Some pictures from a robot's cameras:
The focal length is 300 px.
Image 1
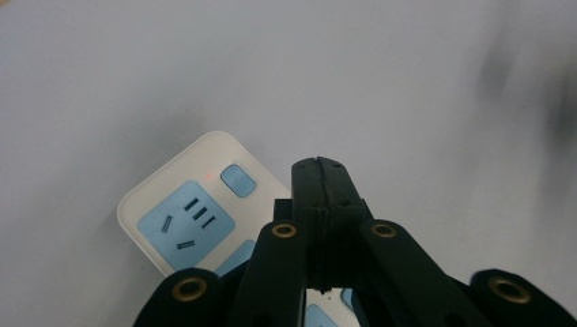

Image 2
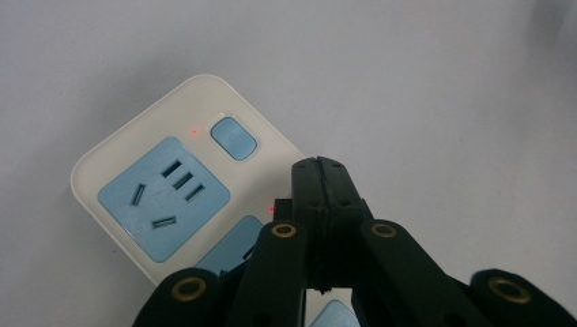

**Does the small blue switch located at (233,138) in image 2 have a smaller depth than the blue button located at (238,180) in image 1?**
yes

